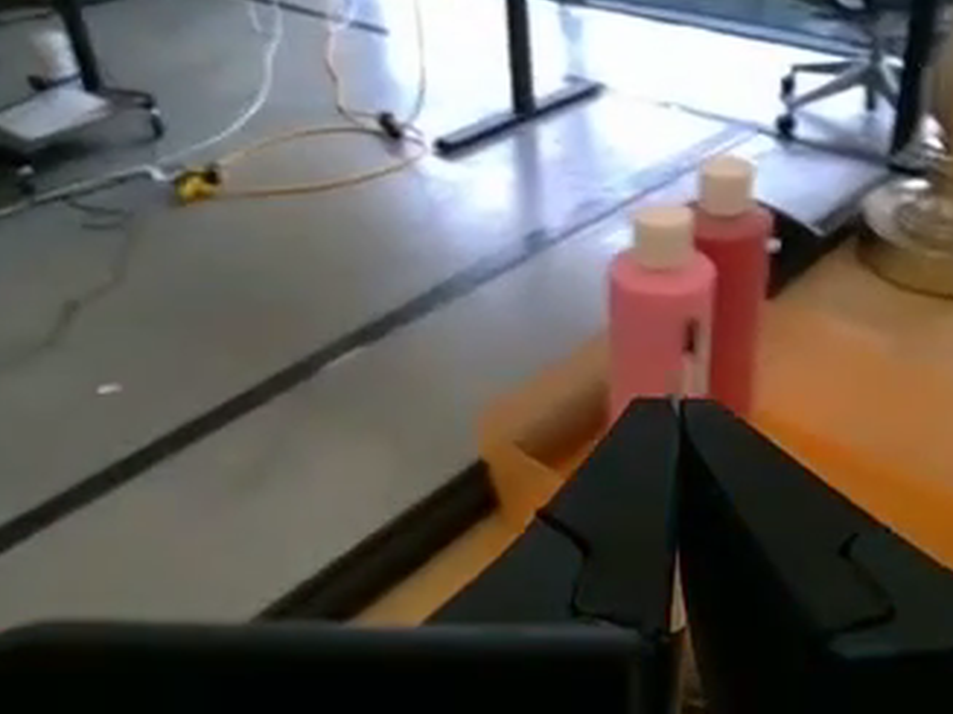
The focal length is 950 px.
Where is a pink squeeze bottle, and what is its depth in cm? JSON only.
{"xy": [660, 269], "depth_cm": 42.8}
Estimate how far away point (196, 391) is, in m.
2.02
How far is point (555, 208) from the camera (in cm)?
272.6
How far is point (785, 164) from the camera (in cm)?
288.8
